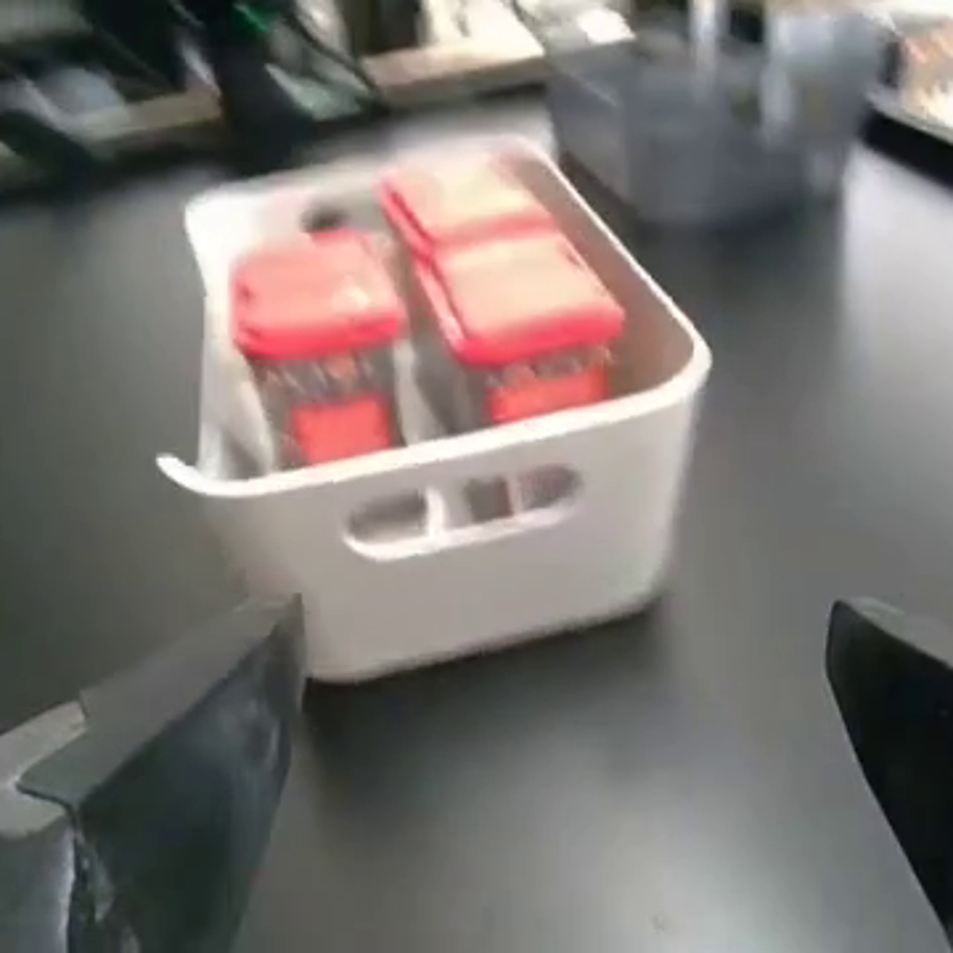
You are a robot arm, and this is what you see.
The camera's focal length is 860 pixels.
How far must the arm move sideways so the gripper is aligned with the white tray seen at (x=438, y=591)?
1: left by 1.0 in 2: right by 1.0 in
Answer: 1
How far apart sideways are the gripper tips and the red blocky spice tin seen at (x=318, y=313), and in what direction?
1: left by 2.6 in 2: right by 2.6 in
Answer: 1
Report the depth value at the white tray seen at (x=438, y=591).
1: 43.5 in 2: 94.0 in 3: 20.1 in 4: 9.3 in
Answer: 4
